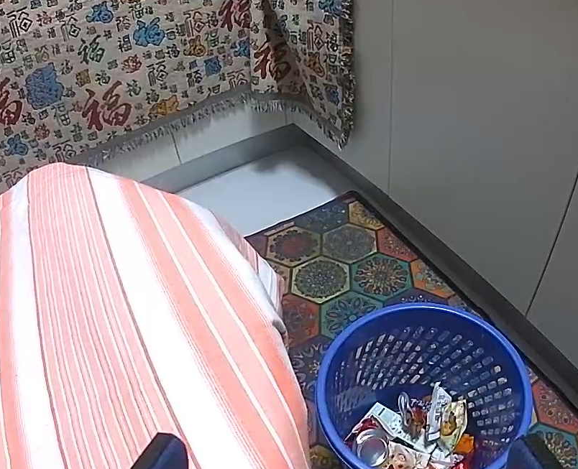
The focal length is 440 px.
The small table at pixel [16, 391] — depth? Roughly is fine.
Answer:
I'd say 0.25m.
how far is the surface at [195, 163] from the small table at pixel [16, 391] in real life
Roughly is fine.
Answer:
Approximately 1.02m.
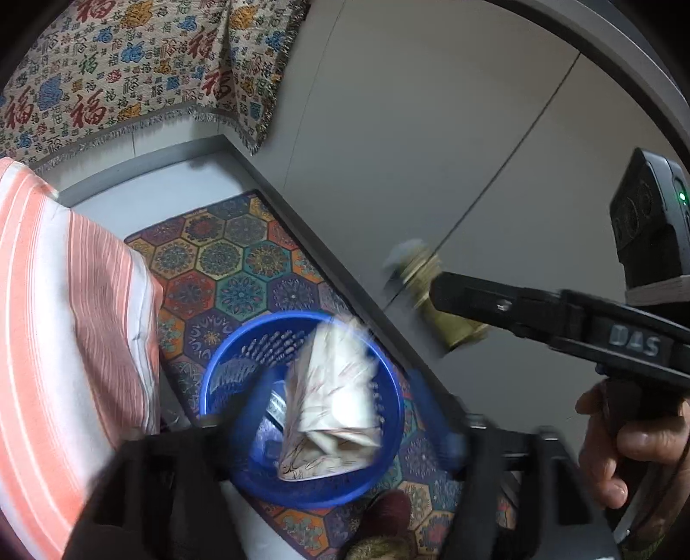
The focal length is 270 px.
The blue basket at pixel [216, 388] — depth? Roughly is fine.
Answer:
I'd say 0.26m.
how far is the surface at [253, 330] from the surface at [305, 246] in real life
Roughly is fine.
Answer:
Approximately 0.46m.
